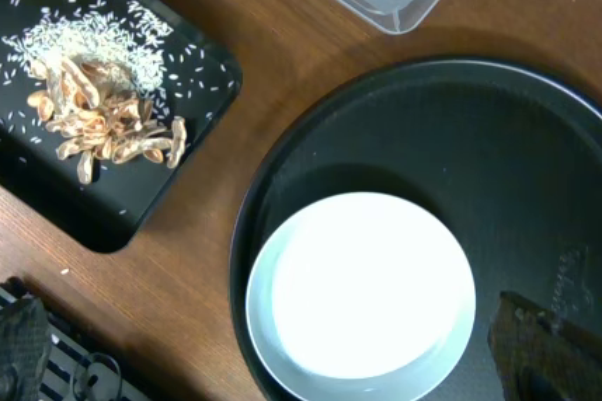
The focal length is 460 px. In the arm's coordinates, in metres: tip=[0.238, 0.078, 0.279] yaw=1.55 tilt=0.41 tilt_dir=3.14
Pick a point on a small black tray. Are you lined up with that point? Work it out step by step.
Small black tray: at (463, 135)
Spot straight below the gripper: (275, 182)
Offset right in the image ≈ 0.156 m
Offset up in the image ≈ 0.042 m
Image right, in the arm's axes = (cos(yaw), sin(yaw)) = (cos(1.55), sin(1.55)) = (0.021, 1.000)
Image up, in the arm's axes = (-sin(yaw), cos(yaw)) = (-1.000, 0.021)
Move = offset right × image right + offset up × image up = 0.156 × (0.021, 1.000) + 0.042 × (-1.000, 0.021) = (-0.039, 0.157) m
Goal = tip + move = (0.238, 0.078) + (-0.039, 0.157) = (0.199, 0.235) m
Length of the move = √((-0.039)² + 0.157²) = 0.162 m
Lined up (within 0.02 m)? 0.162 ≥ 0.02, so no
